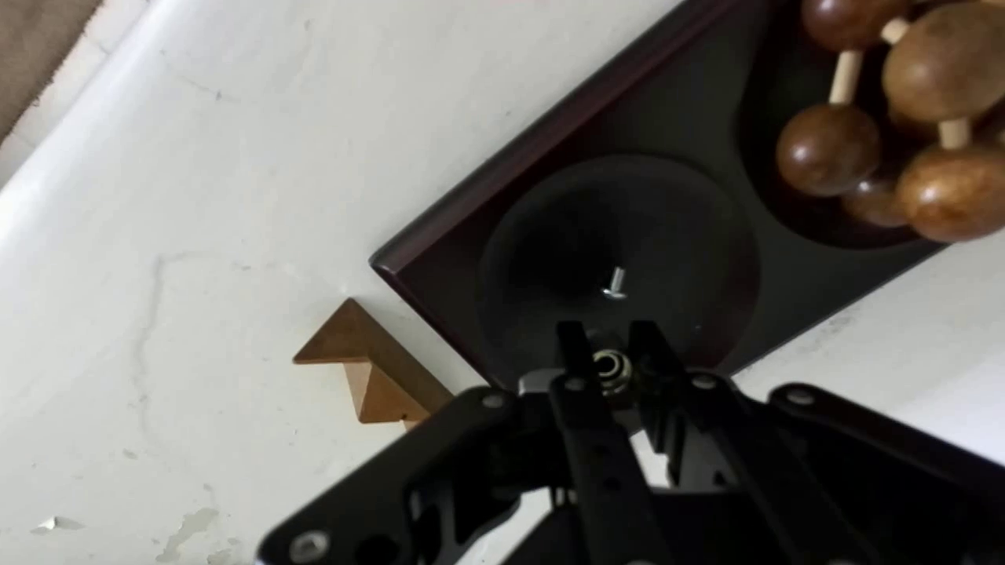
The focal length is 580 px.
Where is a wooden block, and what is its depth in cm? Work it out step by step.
Position in the image: (396, 389)
Edges: (352, 397), (401, 346)
Apparent size = sqrt((401 - 352)^2 + (397 - 346)^2) = 71 px
Actual size: about 2.4 cm
Depth = focal length * actual size / apparent size = 580 * 2.4 / 71 = 19.6 cm
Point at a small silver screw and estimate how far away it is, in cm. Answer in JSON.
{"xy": [612, 291], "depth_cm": 18.7}
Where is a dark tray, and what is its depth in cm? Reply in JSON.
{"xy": [692, 100], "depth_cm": 15.9}
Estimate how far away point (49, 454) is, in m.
0.226
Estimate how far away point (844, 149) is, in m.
0.140
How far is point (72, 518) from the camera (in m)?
0.242
